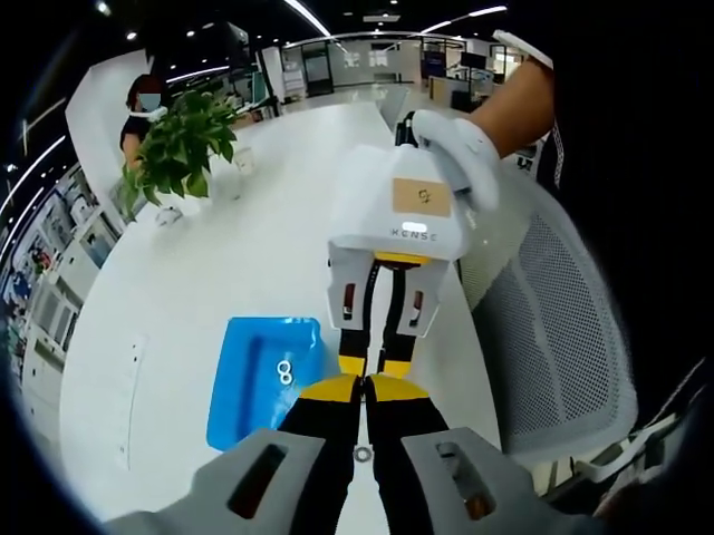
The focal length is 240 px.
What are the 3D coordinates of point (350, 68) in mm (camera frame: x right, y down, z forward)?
(-273, -4844, 4143)

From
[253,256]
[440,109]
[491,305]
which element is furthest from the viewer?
[440,109]

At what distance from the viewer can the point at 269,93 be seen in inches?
49.36

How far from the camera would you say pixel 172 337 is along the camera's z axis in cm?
30.2

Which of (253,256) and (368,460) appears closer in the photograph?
(368,460)

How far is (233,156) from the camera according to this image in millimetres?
596

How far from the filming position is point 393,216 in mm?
93

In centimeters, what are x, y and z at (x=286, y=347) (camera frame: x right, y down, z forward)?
(-9.9, 10.2, 28.5)

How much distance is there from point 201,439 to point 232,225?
445 mm

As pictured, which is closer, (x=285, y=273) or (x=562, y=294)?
(x=562, y=294)

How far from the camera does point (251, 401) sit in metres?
0.237

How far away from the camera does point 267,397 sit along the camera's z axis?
24.2 cm

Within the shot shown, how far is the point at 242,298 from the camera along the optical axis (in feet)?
1.137

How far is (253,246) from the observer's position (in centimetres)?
42.4

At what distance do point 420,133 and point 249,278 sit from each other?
361mm

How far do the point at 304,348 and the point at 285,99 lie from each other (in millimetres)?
6327

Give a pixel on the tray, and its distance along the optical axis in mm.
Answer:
[251, 385], 251 mm

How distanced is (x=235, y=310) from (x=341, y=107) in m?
1.442

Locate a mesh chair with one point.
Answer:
[559,323]
